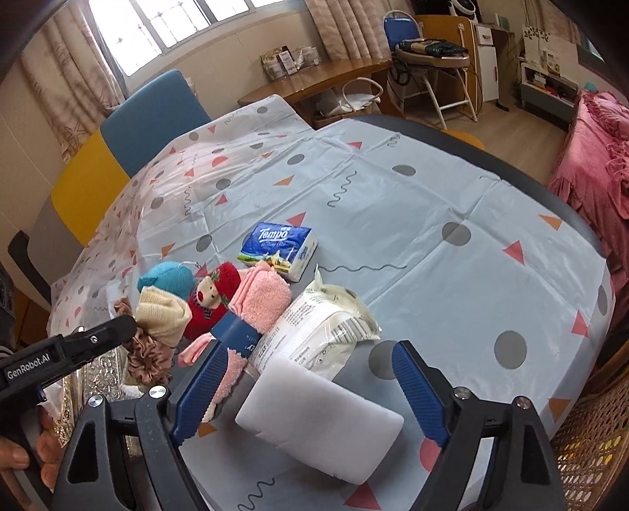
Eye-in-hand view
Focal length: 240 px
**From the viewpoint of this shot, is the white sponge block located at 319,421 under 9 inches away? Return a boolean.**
true

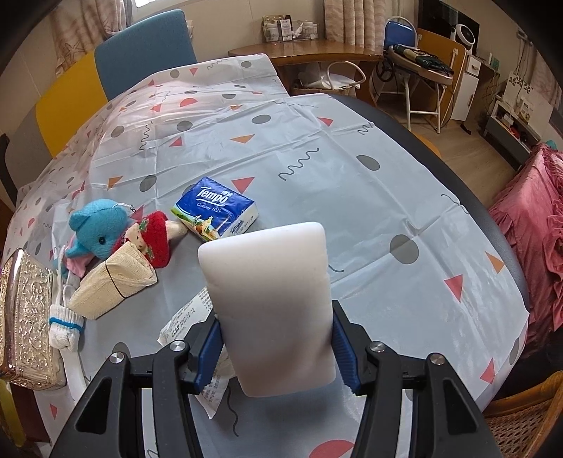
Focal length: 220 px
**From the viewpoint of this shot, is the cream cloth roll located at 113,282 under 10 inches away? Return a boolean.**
true

